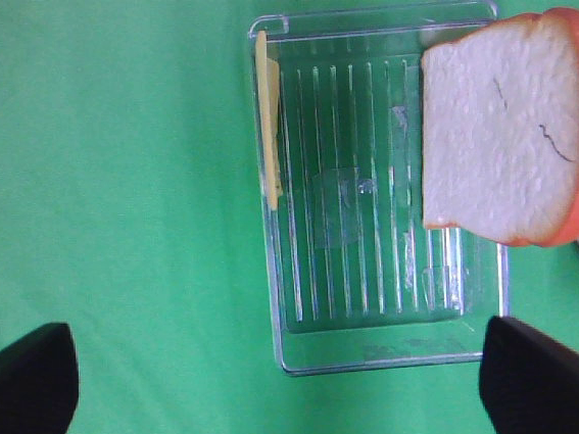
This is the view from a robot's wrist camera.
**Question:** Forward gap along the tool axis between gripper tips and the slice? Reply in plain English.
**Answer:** The approach depth from the fingertips to the slice is about 5 inches.

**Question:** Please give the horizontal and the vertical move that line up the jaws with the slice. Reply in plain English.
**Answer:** In the wrist camera view, aligning the jaws with the slice takes a move of 4 inches to the right and 2 inches up.

